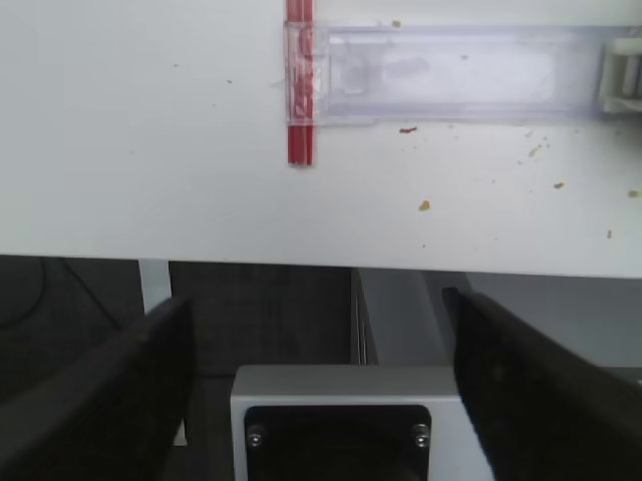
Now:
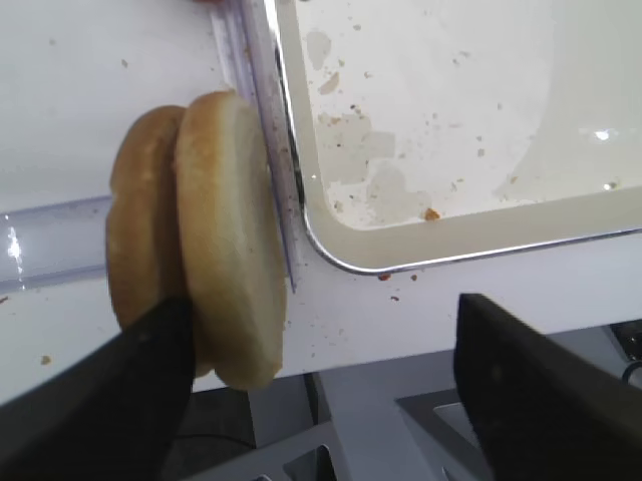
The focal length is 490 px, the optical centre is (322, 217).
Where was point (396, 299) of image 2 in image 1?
out of view
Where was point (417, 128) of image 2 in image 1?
out of view
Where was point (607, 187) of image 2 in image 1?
out of view
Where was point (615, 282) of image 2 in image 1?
out of view
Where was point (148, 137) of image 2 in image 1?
out of view
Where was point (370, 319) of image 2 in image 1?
out of view
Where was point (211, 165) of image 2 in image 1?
out of view
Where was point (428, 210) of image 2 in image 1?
out of view
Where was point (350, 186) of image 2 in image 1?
out of view
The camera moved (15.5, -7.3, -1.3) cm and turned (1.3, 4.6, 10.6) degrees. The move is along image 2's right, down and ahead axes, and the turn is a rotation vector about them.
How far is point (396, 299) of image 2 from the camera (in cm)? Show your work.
Same point in image 1: out of view, so can't triangulate
Depth by eye ~ 23.3 cm
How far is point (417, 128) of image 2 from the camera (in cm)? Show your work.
Same point in image 1: out of view, so can't triangulate
Depth by eye ~ 20.7 cm
